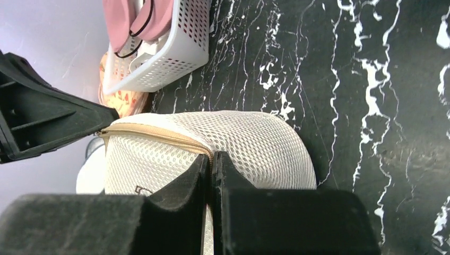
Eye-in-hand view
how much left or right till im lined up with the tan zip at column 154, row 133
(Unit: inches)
left: 1.7
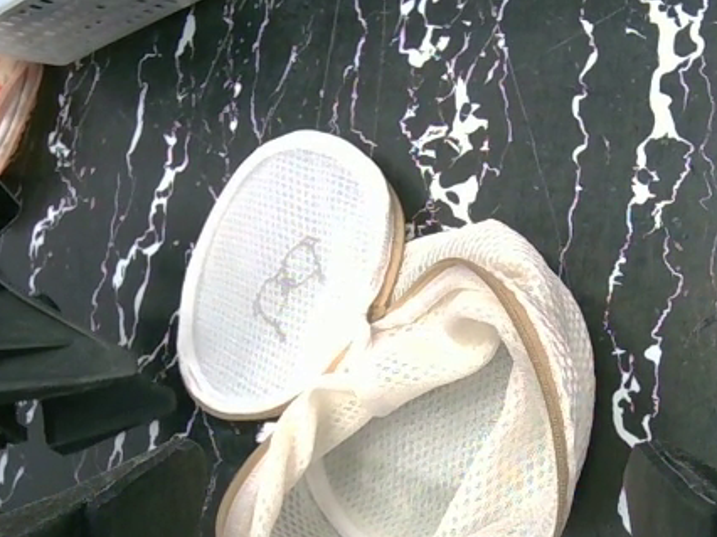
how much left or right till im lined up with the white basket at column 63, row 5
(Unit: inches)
left: 8.5
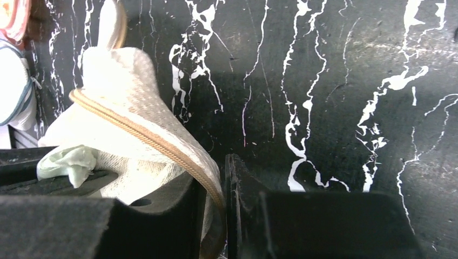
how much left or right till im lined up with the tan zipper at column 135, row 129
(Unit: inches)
left: 1.3
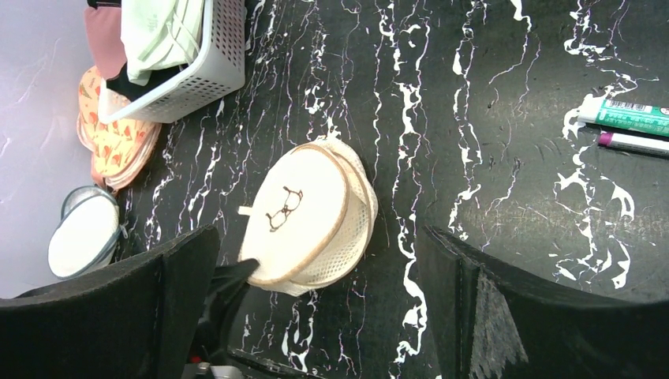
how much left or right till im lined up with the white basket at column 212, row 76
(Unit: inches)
left: 6.1
